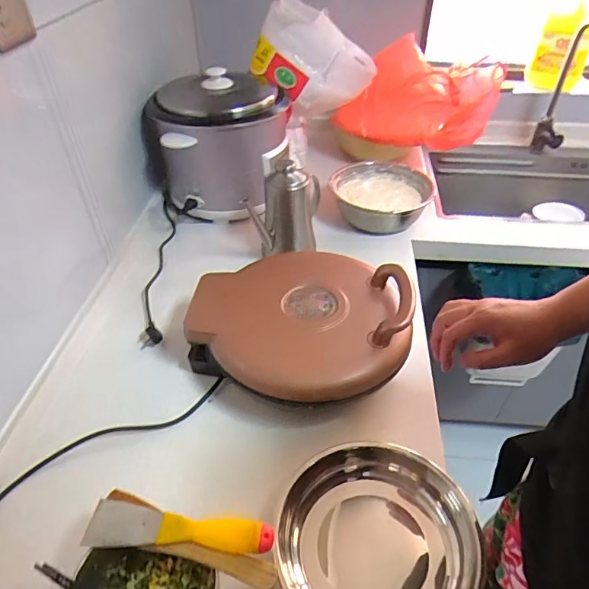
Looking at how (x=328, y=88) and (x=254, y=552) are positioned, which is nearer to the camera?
(x=254, y=552)

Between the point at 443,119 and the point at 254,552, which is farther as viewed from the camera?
the point at 443,119

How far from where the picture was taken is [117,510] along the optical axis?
1.584 feet

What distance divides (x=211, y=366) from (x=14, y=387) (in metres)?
0.394

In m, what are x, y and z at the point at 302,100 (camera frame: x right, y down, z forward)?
(0.020, -0.482, 1.182)

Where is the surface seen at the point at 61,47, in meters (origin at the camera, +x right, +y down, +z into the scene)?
(-0.428, -0.451, 0.877)

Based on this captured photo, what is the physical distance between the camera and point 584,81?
1.507 meters

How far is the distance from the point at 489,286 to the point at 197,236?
694 millimetres

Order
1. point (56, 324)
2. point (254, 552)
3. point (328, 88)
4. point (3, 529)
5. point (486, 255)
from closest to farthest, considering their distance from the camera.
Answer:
point (254, 552) < point (3, 529) < point (56, 324) < point (486, 255) < point (328, 88)

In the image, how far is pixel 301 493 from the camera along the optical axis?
1.825 feet

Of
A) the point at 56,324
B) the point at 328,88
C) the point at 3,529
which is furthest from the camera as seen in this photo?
the point at 328,88

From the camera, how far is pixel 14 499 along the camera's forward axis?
0.578 metres

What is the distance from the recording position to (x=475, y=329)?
49.5cm

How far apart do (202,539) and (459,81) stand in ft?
3.831

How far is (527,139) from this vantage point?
146.7 centimetres

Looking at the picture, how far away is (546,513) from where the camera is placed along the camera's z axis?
0.980ft

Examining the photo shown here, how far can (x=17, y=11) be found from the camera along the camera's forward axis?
62.9 cm

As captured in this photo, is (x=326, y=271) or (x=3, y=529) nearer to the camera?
(x=3, y=529)

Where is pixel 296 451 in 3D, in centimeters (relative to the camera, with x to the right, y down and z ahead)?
(0.3, 32.4, 92.1)

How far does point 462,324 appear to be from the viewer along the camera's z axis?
0.503 m

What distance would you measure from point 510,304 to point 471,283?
1.903ft

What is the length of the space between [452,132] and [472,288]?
45.3cm

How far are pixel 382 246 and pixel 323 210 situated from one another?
0.528 feet
